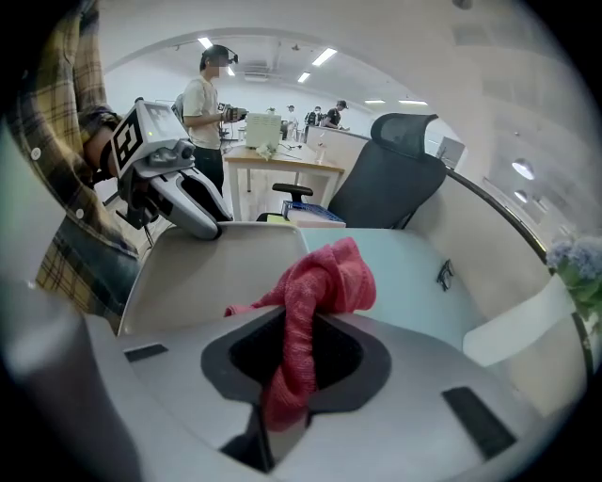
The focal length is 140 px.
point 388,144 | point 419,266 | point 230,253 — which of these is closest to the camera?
point 230,253

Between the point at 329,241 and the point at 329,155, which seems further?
the point at 329,155

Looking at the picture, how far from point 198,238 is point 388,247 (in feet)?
1.355

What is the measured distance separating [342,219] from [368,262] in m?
0.426

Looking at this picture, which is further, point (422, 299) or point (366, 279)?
point (422, 299)

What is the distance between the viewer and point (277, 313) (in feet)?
0.283

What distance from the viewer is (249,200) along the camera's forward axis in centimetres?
182.1

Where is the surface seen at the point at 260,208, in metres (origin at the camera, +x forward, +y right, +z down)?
(1.729, -0.525, -0.362)

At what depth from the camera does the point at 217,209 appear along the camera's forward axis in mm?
182

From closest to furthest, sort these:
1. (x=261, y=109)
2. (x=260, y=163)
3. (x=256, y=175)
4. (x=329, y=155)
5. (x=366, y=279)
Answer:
(x=366, y=279), (x=260, y=163), (x=329, y=155), (x=256, y=175), (x=261, y=109)

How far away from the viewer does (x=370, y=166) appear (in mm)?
578

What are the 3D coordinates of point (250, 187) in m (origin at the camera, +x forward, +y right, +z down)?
(1.996, -0.766, -0.741)

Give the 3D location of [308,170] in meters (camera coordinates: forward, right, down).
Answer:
(0.909, 0.043, -0.450)

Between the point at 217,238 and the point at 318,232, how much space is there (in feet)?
0.754

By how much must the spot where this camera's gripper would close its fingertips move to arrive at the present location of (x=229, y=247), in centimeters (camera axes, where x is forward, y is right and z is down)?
(5.4, -8.0, -4.1)

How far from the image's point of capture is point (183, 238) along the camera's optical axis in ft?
0.506

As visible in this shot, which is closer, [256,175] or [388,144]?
[388,144]

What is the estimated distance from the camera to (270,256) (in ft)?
0.533

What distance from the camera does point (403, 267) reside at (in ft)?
0.986

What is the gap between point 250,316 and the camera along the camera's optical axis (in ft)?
0.255

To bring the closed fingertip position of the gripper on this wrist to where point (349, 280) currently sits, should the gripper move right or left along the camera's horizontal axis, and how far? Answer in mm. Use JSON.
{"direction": "right", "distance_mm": 42}

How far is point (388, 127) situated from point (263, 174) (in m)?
2.495

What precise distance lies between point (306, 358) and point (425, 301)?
315mm

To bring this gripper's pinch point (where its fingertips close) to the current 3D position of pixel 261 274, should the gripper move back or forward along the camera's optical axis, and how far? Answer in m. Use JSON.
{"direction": "forward", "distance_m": 0.036}

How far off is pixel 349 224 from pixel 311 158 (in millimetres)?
672

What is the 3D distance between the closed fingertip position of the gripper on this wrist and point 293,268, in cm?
2.9

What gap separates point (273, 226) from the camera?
7.64 inches
